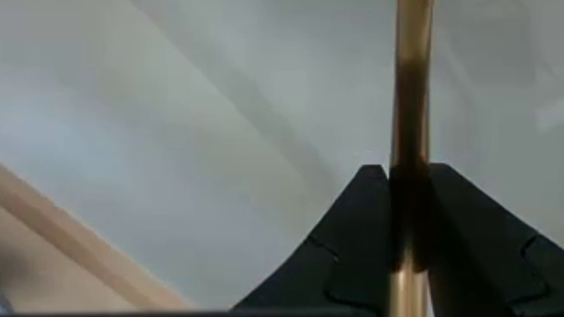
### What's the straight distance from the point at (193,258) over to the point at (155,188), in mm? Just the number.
35

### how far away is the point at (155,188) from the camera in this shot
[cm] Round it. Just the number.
19

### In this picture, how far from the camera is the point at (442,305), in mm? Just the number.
87

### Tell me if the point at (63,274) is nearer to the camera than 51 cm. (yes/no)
yes

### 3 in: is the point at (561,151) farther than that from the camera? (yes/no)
yes

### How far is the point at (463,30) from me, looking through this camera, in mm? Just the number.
123

